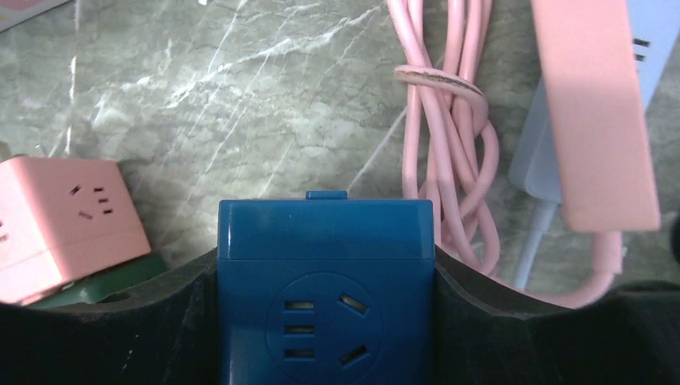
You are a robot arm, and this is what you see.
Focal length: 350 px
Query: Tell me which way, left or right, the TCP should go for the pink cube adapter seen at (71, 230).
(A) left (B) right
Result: A
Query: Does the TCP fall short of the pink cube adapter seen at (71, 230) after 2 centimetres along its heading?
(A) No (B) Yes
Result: A
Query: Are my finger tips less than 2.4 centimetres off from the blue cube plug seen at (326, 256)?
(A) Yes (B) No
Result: B
